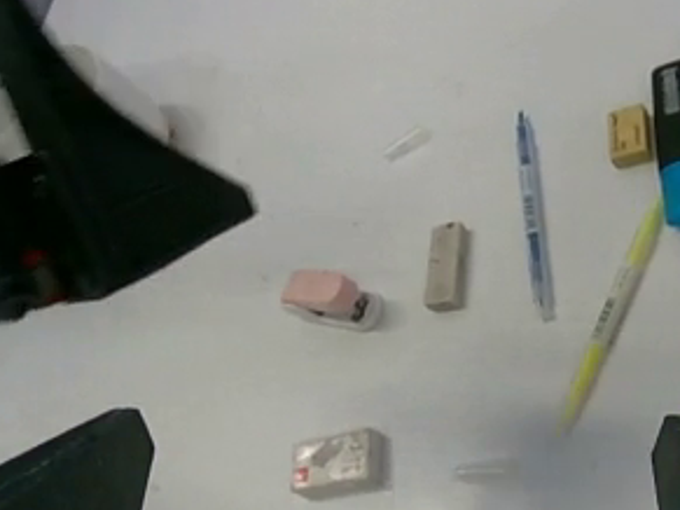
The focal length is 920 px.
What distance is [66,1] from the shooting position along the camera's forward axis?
39.87 inches

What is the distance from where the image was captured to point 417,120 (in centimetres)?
63.5

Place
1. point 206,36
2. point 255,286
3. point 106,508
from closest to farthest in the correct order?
point 106,508
point 255,286
point 206,36

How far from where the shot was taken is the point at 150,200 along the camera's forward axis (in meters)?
0.321

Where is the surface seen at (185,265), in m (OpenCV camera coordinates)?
(-0.115, 0.009, 0.708)

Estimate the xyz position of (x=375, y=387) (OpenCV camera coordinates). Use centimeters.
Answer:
(2.2, 8.1, 55.5)

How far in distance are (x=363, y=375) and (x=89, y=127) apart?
298 mm

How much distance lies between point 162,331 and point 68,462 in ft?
1.897

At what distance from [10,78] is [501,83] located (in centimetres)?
38.1

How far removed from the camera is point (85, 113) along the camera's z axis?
0.998 ft

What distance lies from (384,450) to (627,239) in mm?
184

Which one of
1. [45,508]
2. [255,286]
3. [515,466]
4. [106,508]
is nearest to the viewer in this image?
[45,508]

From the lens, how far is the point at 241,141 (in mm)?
735

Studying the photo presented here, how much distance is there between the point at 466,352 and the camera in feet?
1.732

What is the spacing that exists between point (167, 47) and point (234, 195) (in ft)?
1.775

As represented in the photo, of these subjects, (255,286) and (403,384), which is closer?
(403,384)

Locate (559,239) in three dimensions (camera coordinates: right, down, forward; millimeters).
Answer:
(128, -9, 525)

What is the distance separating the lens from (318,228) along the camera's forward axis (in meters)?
0.643

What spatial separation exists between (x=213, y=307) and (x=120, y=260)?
14.32 inches

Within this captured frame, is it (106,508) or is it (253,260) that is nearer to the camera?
(106,508)

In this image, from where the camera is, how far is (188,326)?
0.676 meters

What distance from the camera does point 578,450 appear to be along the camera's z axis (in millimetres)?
461

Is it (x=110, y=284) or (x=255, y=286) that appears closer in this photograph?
(x=110, y=284)
